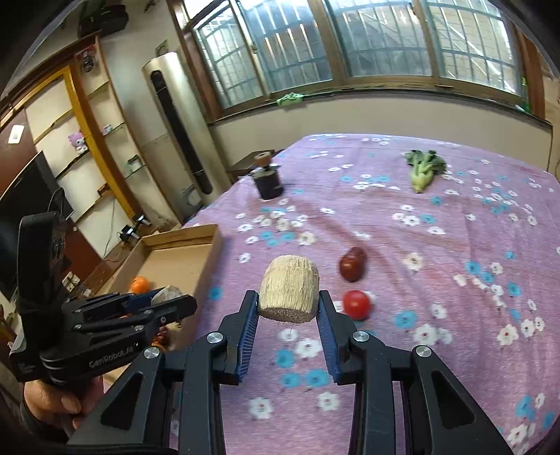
What's the distance to point column 159, row 123 from the camera position? Report lengths in inches.

61.8 inches

For this image, determine the depth of point column 263, row 139. Report lengths in inches.

65.3 inches

Figure out whether point column 355, row 97 or point column 162, row 242 is nearer the camera.

point column 162, row 242

What depth does the camera see point column 262, row 177 at? Report lengths in inches.

16.8 inches

Could you estimate how far point column 145, row 194 is from the camera? Report lengths in inches.

69.1 inches

